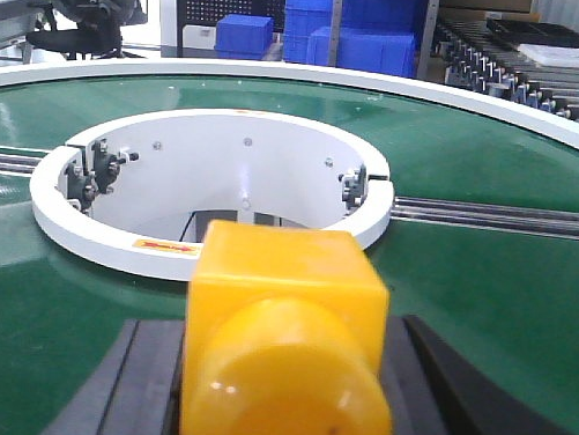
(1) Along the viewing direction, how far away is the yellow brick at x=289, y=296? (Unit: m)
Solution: around 0.10 m
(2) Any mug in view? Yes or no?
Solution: no
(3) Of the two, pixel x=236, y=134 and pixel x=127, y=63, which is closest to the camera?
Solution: pixel x=236, y=134
